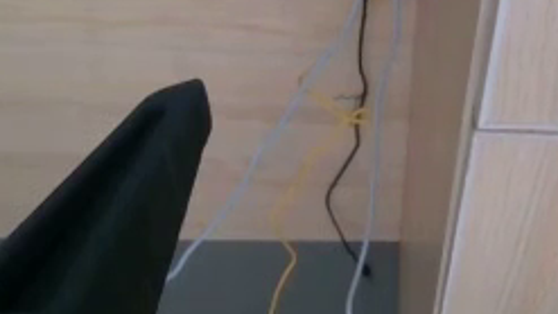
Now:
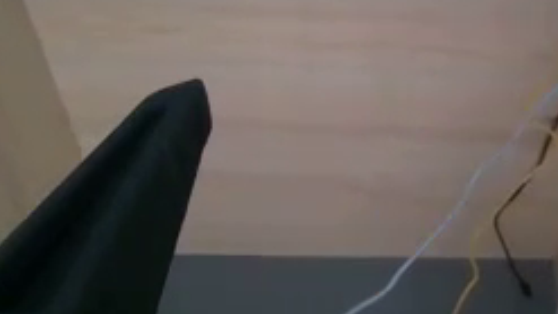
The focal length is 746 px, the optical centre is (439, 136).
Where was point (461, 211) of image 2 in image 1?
[291, 191]
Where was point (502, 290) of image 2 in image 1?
[339, 272]
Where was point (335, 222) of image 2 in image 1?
hidden
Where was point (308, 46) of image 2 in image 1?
[88, 20]
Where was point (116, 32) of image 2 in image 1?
out of view
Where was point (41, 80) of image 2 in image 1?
out of view
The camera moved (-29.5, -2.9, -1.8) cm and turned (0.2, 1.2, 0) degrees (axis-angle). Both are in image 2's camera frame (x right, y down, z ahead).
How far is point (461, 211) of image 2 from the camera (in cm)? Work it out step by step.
Same point in image 1: (291, 191)
Lens distortion: small
Without the rotation = (291, 191) rotated by (-0.2, -1.2, 0) degrees = (275, 194)
Disparity in x = 275 − 461 = -186 px
Pixels from centre = 275 − 439 = -164 px
Depth = (focal length × move right − pixels from centre × move ahead) ÷ disparity = (746 × (-29.5) − (-164) × (-1.8)) ÷ (-186) = (-22007 − 295.2) ÷ (-186) = -22302.2 ÷ (-186) = 119.9 cm
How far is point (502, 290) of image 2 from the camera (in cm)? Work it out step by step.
Same point in image 1: (339, 272)
Lens distortion: small
Without the rotation = (339, 272) rotated by (-0.2, -1.2, 0) degrees = (323, 275)
Disparity in x = 323 − 502 = -179 px
Pixels from centre = 323 − 439 = -116 px
Depth = (focal length × move right − pixels from centre × move ahead) ÷ disparity = (746 × (-29.5) − (-116) × (-1.8)) ÷ (-179) = (-22007 − 208.8) ÷ (-179) = -22215.8 ÷ (-179) = 124.1 cm
